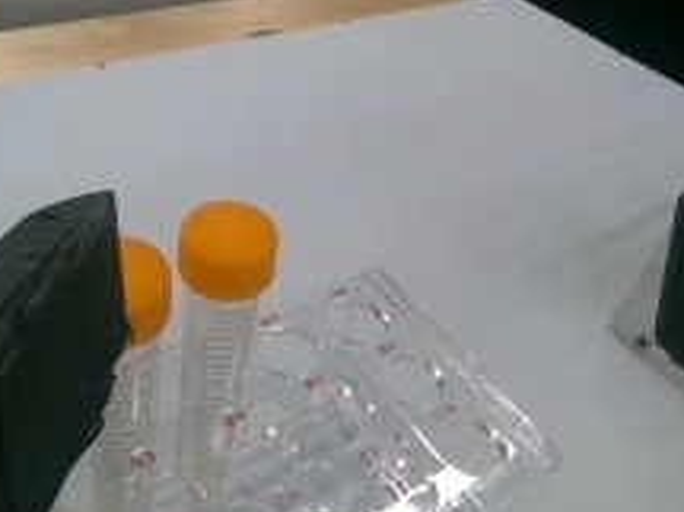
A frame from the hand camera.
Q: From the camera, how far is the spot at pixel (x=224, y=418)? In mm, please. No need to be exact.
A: 172 mm
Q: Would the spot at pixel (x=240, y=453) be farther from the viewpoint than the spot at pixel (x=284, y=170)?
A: no
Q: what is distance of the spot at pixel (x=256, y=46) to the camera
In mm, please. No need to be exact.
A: 472 mm
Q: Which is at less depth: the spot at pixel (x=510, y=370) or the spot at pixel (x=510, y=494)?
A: the spot at pixel (x=510, y=494)
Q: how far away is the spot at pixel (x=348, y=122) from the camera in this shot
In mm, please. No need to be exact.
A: 420 mm
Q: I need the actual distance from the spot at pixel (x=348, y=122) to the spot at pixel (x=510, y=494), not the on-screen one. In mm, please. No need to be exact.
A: 287 mm
